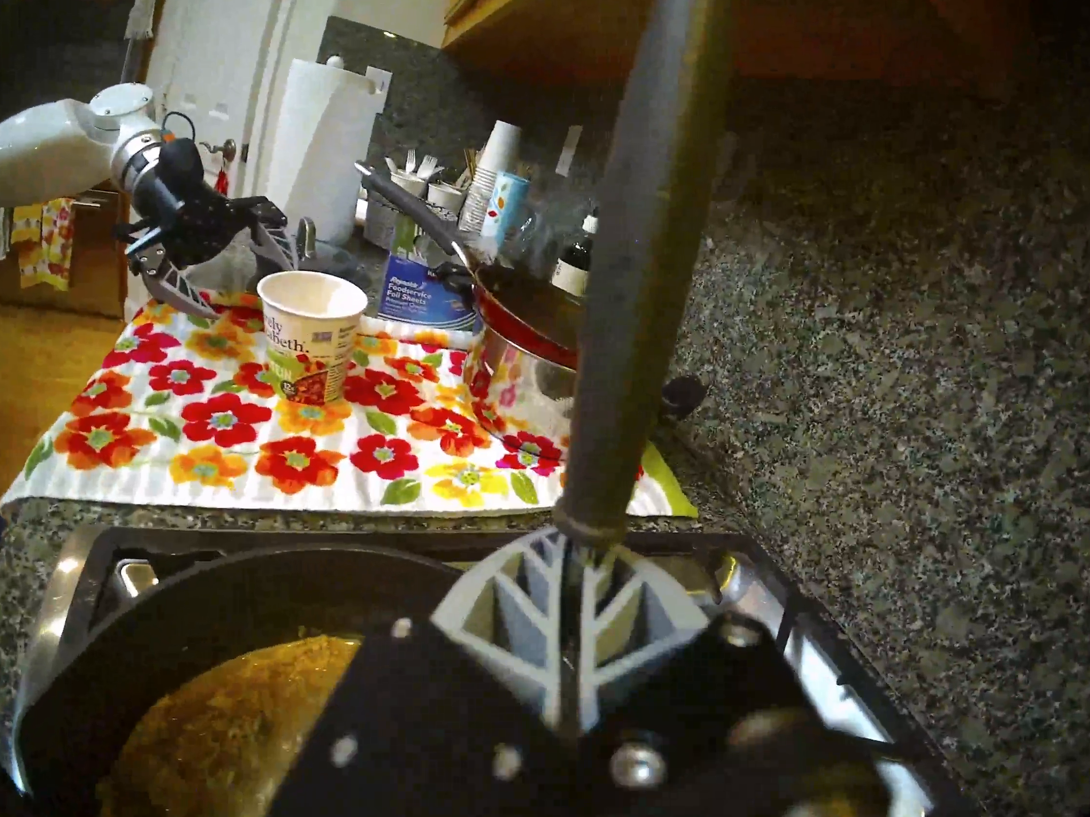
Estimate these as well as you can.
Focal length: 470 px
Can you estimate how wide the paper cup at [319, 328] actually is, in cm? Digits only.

7.1

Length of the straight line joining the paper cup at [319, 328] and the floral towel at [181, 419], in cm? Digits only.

12.8

